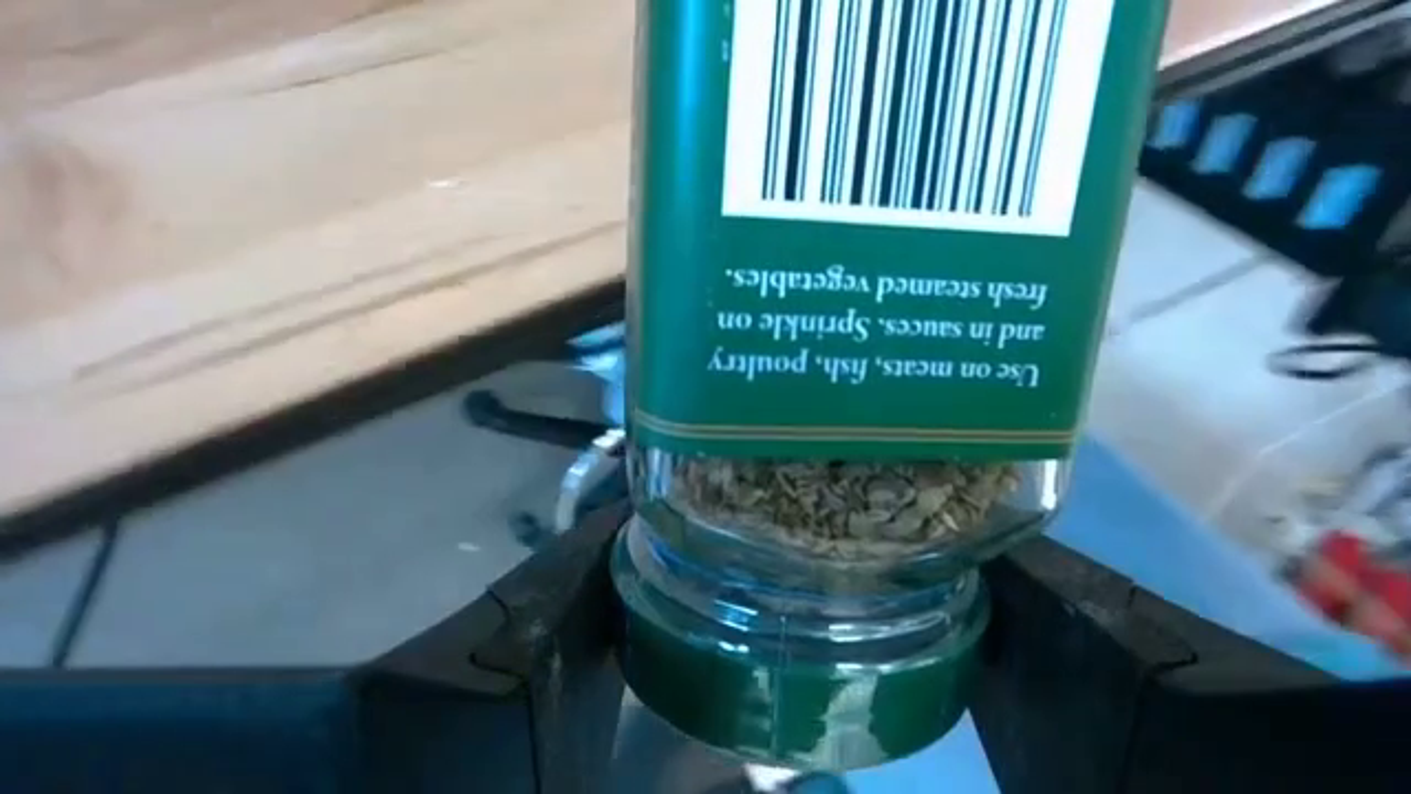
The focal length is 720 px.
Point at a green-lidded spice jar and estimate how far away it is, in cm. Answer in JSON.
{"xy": [889, 142], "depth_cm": 6.2}
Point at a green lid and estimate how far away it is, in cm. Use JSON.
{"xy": [841, 706], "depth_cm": 7.3}
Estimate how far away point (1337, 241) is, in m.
0.501
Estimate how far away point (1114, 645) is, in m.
0.061
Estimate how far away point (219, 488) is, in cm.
24.6
